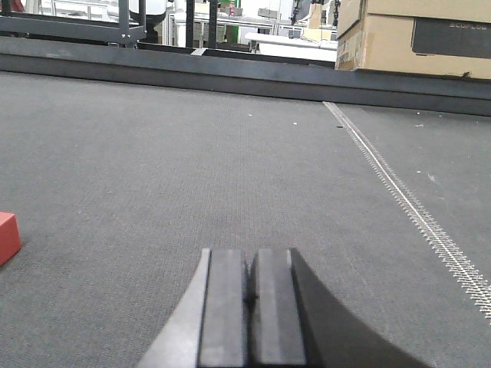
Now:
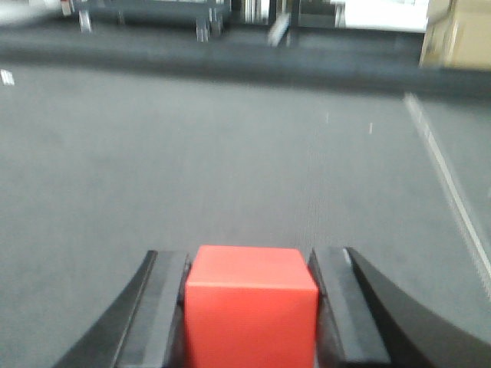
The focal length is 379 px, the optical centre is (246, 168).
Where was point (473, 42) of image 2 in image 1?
[383, 45]
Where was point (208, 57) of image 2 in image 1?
[118, 58]
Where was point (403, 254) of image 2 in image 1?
[347, 228]
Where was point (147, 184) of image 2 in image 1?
[33, 173]
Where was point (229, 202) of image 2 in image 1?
[142, 188]
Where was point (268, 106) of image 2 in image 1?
[186, 105]
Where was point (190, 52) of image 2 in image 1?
[97, 52]
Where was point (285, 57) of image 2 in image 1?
[203, 60]
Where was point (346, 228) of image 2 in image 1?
[281, 206]
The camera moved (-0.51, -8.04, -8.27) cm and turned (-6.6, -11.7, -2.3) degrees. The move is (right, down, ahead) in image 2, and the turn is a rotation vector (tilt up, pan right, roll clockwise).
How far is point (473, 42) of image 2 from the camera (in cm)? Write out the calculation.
Match in image 1: (383, 45)
Lens distortion: small
Without the rotation = (383, 45) rotated by (6.6, 11.7, 2.3) degrees = (495, -14)
Shift in y = -14 − 42 = -56 px
Pixels from centre = -14 − 168 = -182 px
Depth = (focal length × move down − pixels from centre × move ahead) ÷ shift = (379 × (-8.04) − (-182) × (-8.27)) ÷ (-56) = (-3047.16 − 1505.14) ÷ (-56) = -4552.3 ÷ (-56) = 81.3 cm
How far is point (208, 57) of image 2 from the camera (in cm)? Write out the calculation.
Match in image 1: (118, 58)
Lens distortion: small
Without the rotation = (118, 58) rotated by (6.6, 11.7, 2.3) degrees = (202, 11)
Shift in y = 11 − 57 = -46 px
Pixels from centre = 11 − 168 = -157 px
Depth = (focal length × move down − pixels from centre × move ahead) ÷ shift = (379 × (-8.04) − (-157) × (-8.27)) ÷ (-46) = (-3047.16 − 1298.39) ÷ (-46) = -4345.55 ÷ (-46) = 94.5 cm
